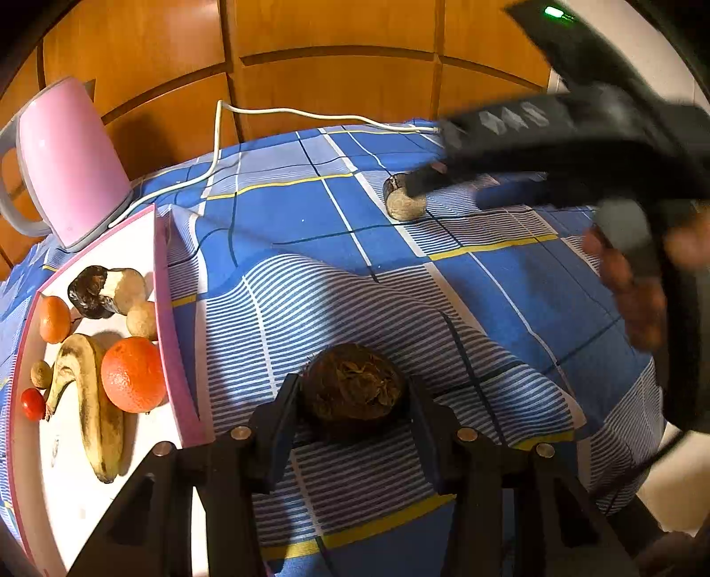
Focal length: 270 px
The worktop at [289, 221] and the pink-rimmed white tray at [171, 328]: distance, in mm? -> Roughly 132 millimeters in a straight line.
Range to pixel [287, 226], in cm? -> Maybe 21.3 centimeters.
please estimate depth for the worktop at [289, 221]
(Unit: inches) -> Approximately 8.6 inches.
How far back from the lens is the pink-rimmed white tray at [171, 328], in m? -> Around 0.132 meters.
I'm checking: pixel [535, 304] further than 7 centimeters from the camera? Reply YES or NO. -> YES
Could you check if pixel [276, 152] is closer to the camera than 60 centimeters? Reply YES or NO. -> YES
